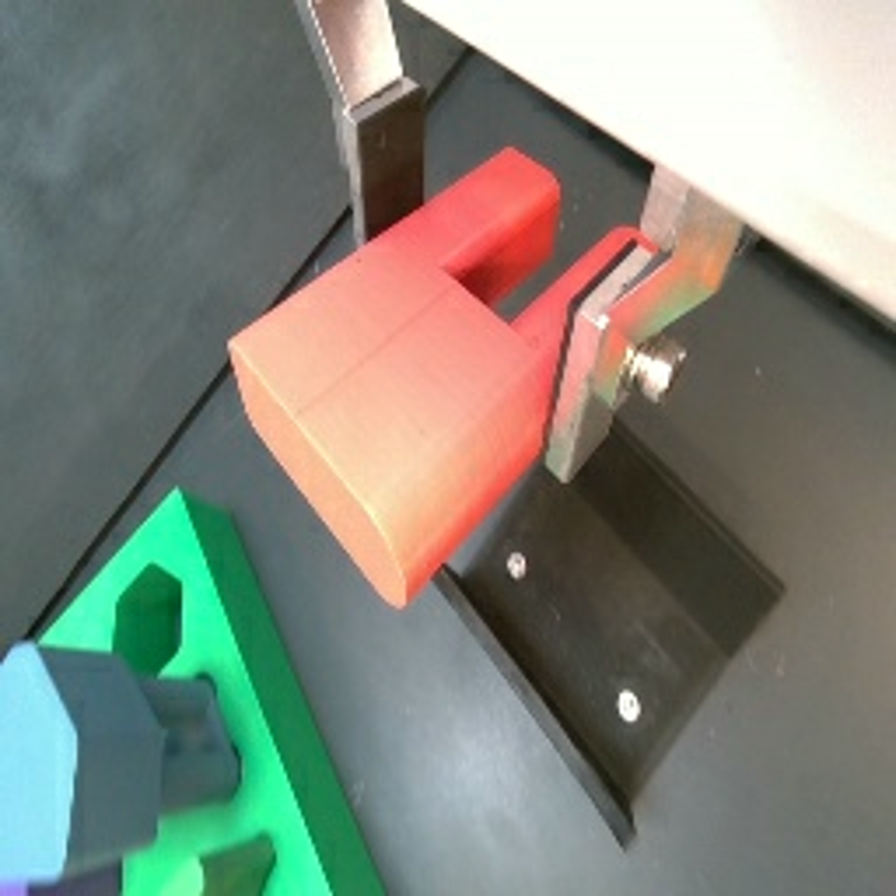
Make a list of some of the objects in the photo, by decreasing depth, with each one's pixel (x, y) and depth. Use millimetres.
- green plastic board: [183, 600]; 308 mm
- black metal bracket: [610, 600]; 283 mm

